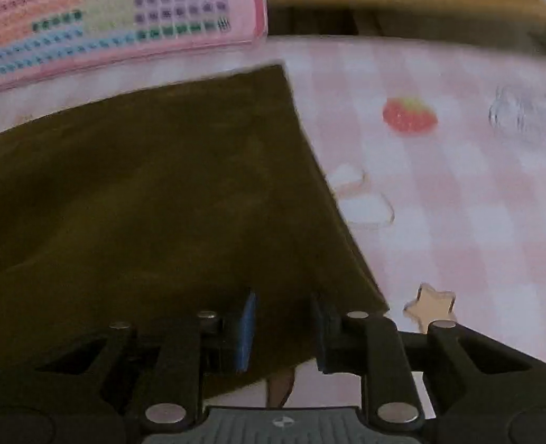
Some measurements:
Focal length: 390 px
Taking the star located at (x=434, y=302) as the closer one, how much farther is the strawberry located at (x=409, y=114)? -> 8.0 cm.
What's the distance to the spot at (x=325, y=48) from the camera position? -> 30.7 cm.
Work out which of the spot at (x=403, y=84) and the pink checked counter located at (x=479, y=196) is closer to the camera. -> The pink checked counter located at (x=479, y=196).
I'd like the distance from the camera to the spot at (x=33, y=20). -> 29.0 cm.
